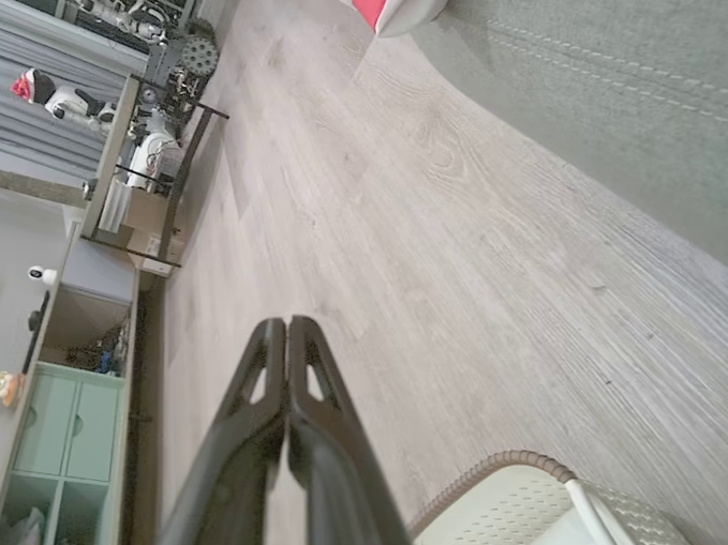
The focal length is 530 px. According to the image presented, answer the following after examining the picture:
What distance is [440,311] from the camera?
2.679 feet

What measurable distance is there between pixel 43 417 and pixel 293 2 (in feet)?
5.636

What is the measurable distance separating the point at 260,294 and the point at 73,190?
198.0cm

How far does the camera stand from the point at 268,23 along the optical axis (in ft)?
7.269

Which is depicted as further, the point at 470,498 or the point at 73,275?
the point at 73,275

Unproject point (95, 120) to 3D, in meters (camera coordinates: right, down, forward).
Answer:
(-1.633, -0.930, 3.047)

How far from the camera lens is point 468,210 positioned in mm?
819

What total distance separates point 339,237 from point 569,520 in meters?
0.744

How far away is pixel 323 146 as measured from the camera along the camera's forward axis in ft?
4.433

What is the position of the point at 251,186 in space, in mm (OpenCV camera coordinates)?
(-383, -291, 1790)

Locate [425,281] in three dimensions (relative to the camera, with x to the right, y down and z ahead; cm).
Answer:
(9.2, 1.4, 86.1)

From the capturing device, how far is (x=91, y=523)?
1.630 metres

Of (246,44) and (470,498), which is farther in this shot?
(246,44)

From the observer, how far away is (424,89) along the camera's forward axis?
101.8 centimetres

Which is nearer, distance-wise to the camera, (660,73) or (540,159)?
(660,73)

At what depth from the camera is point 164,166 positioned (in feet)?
9.436

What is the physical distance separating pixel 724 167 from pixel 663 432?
366 mm

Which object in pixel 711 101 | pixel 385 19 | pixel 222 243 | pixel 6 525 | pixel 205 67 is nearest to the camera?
pixel 711 101

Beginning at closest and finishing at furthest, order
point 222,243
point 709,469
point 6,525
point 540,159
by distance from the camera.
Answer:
point 709,469 → point 540,159 → point 6,525 → point 222,243

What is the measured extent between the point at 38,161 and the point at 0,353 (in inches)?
71.55

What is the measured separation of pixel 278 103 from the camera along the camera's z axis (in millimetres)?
1768

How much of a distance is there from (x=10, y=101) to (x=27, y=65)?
0.866 ft

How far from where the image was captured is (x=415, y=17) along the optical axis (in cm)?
35.7
